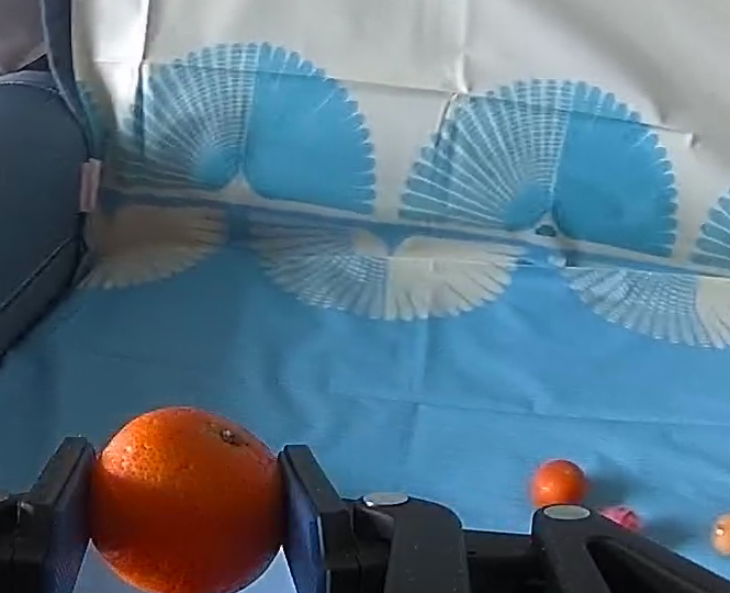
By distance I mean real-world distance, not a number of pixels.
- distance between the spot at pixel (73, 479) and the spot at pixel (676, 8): 744 mm
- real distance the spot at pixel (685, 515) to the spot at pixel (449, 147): 406 mm
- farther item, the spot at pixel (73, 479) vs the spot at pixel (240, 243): the spot at pixel (240, 243)
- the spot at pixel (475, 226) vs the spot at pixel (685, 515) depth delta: 272 mm
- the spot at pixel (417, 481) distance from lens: 547 mm
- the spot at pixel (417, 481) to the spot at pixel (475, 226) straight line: 314 mm
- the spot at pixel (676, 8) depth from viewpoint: 704 mm
